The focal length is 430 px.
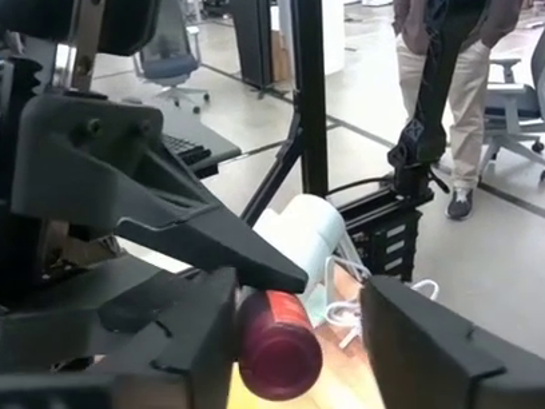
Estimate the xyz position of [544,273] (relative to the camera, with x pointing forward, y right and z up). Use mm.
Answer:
(1885, 1181, -300)

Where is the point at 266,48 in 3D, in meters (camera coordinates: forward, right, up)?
(3.975, -0.059, 1.420)

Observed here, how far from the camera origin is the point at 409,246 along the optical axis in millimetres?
902

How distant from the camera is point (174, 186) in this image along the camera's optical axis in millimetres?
135

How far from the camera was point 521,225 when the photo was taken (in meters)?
2.184

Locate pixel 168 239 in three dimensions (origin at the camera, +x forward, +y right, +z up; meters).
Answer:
(0.114, -0.028, -0.009)

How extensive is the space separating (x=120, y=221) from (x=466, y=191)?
242.4 cm

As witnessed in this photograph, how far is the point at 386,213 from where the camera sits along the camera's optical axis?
0.843 meters

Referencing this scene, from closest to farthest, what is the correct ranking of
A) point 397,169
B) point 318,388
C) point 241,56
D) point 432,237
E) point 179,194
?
point 179,194 → point 318,388 → point 397,169 → point 432,237 → point 241,56

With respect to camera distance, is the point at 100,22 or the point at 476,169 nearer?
the point at 100,22

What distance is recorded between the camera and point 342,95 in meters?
4.066

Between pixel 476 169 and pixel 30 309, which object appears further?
pixel 476 169

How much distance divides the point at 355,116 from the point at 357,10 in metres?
3.097

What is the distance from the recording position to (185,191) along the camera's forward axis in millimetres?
134

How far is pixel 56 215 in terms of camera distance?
0.109 meters

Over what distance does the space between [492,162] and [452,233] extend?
33.41 inches

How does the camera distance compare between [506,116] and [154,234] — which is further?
[506,116]

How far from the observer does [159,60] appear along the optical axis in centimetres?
380.2

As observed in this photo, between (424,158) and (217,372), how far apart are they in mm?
801

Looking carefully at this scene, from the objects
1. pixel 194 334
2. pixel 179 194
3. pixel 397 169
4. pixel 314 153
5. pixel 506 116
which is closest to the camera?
pixel 194 334

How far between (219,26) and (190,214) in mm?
6052

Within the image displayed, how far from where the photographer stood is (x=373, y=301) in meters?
0.091
